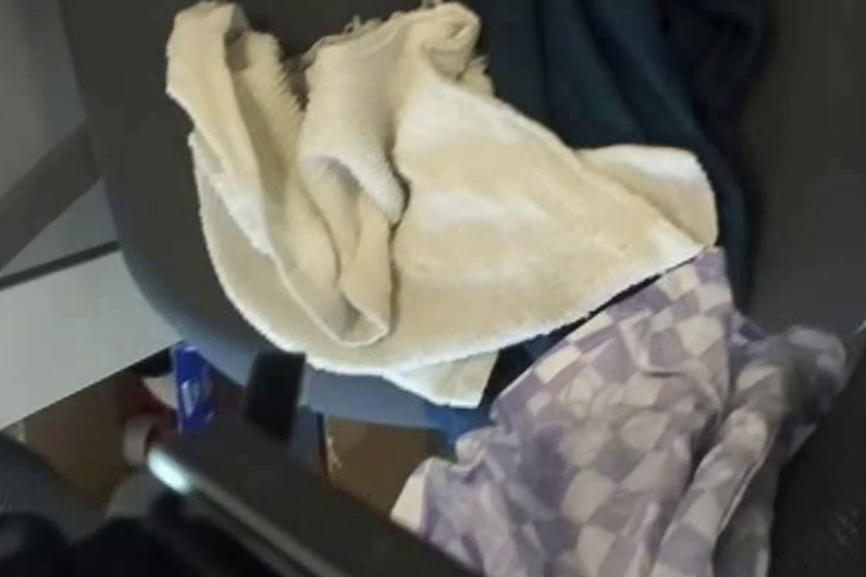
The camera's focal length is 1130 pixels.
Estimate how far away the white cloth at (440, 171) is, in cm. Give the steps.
True size ≈ 19.9 cm
Edges: (439, 401), (442, 3)
Size in pixels = sqrt((442 - 439)^2 + (401 - 3)^2) = 398 px
Distance = focal length * true size / size in pixels = 1130 * 19.9 / 398 = 56.5 cm
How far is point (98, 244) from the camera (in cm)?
90.6
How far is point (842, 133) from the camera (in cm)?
51.4
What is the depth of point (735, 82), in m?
0.518
